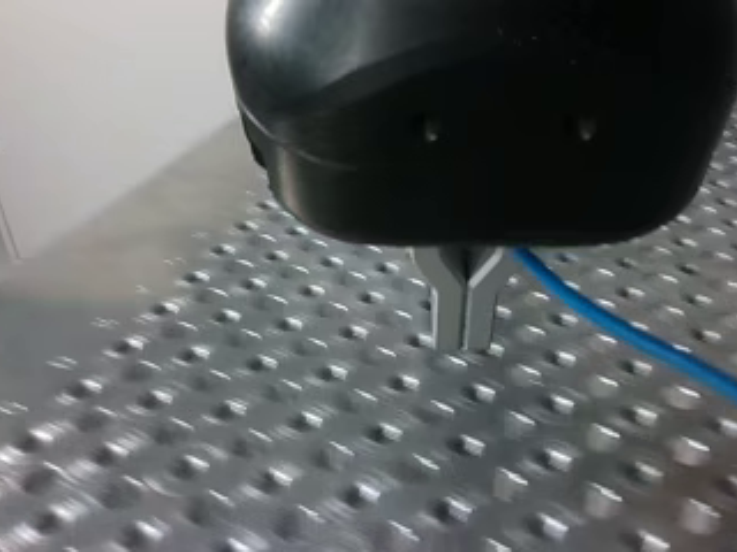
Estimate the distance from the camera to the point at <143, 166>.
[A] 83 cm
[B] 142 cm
[B]
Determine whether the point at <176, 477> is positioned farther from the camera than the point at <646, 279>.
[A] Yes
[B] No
[B]
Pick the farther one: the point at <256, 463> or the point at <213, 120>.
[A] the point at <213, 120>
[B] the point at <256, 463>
[A]
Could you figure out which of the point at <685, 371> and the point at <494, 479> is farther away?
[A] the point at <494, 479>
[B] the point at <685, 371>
[B]
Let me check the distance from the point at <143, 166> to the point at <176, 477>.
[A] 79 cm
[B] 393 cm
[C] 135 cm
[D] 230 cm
[C]
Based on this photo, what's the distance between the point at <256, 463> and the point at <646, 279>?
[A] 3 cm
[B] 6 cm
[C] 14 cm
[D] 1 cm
[C]
